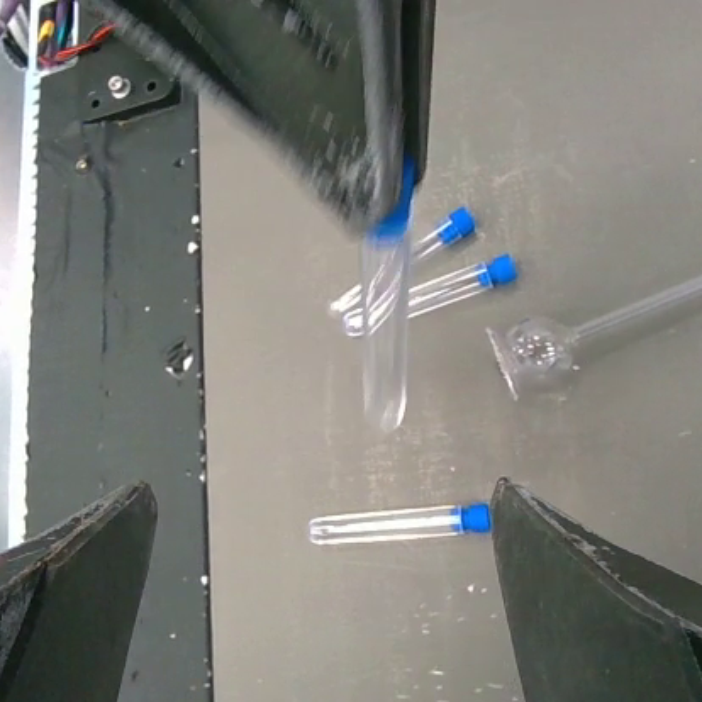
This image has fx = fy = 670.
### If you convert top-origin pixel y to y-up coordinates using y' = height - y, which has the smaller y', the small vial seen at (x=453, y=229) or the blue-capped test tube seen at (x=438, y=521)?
the blue-capped test tube

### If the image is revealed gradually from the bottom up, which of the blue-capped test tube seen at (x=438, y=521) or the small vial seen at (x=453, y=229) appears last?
the small vial

